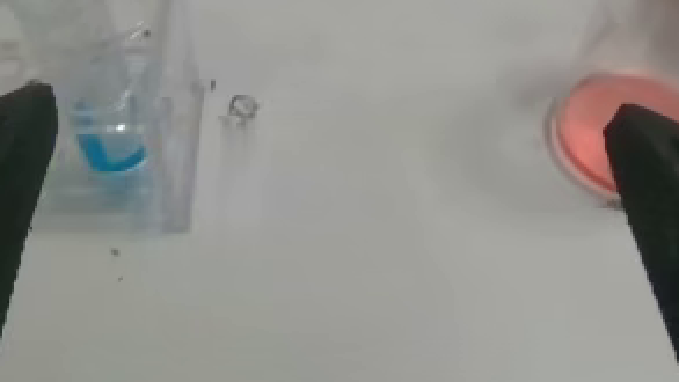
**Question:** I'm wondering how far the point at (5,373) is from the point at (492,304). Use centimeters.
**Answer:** 19.0 centimeters

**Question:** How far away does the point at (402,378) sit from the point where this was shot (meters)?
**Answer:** 0.285 meters

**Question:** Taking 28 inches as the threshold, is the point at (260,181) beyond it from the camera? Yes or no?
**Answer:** no

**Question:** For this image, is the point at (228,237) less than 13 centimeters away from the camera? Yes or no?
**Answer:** no

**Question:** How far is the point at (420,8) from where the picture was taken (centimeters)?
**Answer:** 39.6 centimeters

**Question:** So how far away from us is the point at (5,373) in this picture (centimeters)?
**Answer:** 28.0 centimeters

